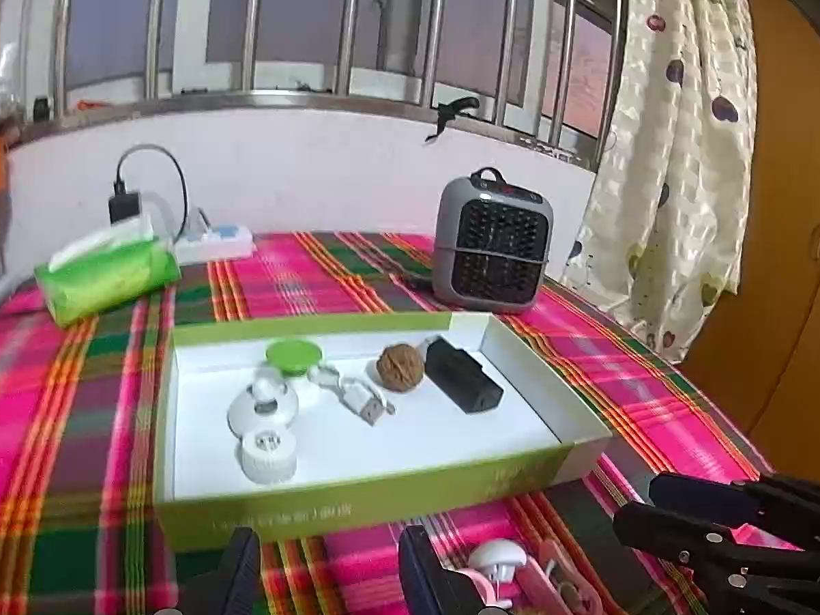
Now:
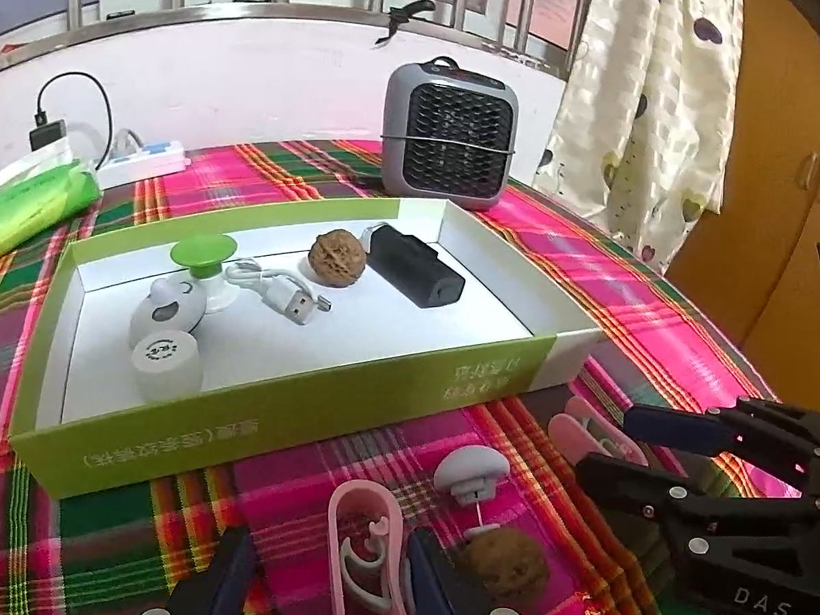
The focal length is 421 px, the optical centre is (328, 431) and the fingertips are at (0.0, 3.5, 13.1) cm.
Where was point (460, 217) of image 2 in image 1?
[501, 331]
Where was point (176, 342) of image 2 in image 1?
[279, 436]
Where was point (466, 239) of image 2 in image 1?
[505, 352]
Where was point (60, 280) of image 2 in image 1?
[169, 365]
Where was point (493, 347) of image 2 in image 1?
[523, 454]
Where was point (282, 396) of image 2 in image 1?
[366, 488]
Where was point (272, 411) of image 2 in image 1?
[358, 499]
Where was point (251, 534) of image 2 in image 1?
[338, 589]
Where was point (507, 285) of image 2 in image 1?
[537, 394]
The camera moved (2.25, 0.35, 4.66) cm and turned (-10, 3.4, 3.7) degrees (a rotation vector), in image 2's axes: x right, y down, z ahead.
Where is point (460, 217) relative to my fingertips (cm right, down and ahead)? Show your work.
Same point in image 1: (501, 331)
Lens distortion: too large to triangulate
Estimated depth ≈ 23.7 cm
Right of the camera ≈ 8.6 cm
Down from the camera ≈ -13.8 cm
Offset = (right, down, depth) - fingertips = (8.6, -13.8, 23.7) - (0.0, 3.5, 13.1) = (8.6, -17.3, 10.6) cm
Would the fingertips close on that exact spot? no
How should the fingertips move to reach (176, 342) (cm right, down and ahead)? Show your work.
Same point in image 1: (279, 436)
Lens distortion: too large to triangulate
Estimated depth ≈ 15.4 cm
Right of the camera ≈ -5.9 cm
Down from the camera ≈ -3.5 cm
Offset = (right, down, depth) - fingertips = (-5.9, -3.5, 15.4) - (0.0, 3.5, 13.1) = (-5.9, -7.0, 2.3) cm
Would the fingertips close on that exact spot? no
